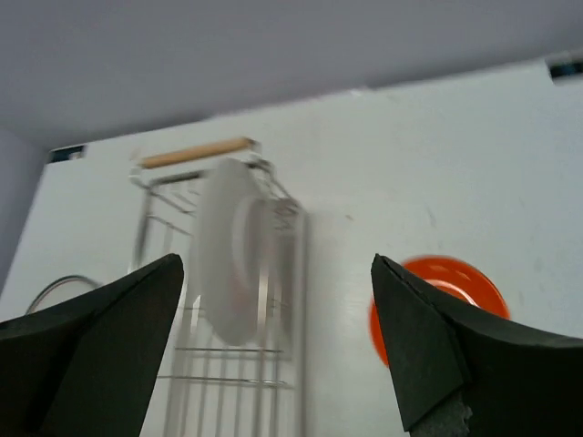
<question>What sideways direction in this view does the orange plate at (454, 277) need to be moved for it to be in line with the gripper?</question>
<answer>left</answer>
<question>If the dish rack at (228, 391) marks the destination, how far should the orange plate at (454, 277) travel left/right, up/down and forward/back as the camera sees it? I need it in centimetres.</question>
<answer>left by 27.5; down by 16.0; forward by 5.7</answer>
